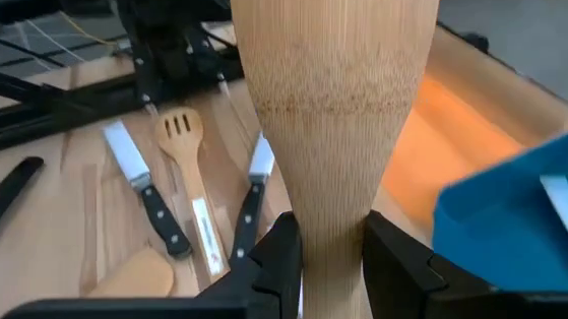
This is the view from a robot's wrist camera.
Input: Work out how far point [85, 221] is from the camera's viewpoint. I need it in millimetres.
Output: 361 millimetres
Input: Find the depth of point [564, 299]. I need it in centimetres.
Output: 3.4 centimetres
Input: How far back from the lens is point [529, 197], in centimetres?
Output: 31.8 centimetres
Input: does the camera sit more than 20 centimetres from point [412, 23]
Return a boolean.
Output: False
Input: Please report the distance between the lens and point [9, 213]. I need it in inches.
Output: 15.0 inches
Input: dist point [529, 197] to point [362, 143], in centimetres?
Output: 33.5 centimetres
